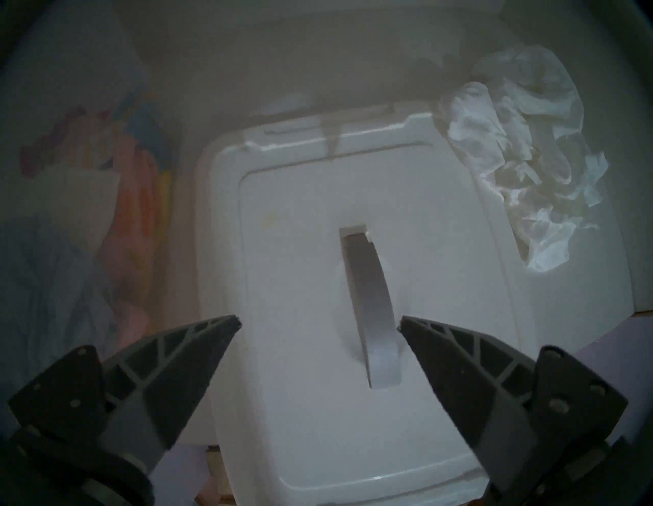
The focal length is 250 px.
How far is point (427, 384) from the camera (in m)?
0.196
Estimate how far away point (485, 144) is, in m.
0.222
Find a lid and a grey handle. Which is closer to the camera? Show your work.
Lid: at (300, 212), depth ≈ 23.4 cm
Grey handle: at (370, 300), depth ≈ 18.8 cm
Depths: 18.8 < 23.4
Closer: grey handle
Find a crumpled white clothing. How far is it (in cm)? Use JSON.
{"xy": [523, 183], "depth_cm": 21.1}
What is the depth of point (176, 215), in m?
0.246
